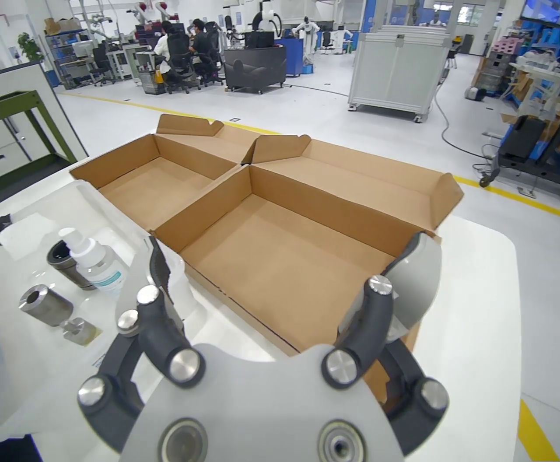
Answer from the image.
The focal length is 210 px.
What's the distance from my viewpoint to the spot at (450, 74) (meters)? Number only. 4.562
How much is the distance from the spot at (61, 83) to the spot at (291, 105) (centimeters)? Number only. 585.2
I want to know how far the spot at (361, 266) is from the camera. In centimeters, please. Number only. 31.5
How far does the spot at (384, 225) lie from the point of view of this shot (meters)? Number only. 0.305
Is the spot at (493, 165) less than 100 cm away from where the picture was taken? No
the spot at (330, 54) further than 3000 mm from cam Yes
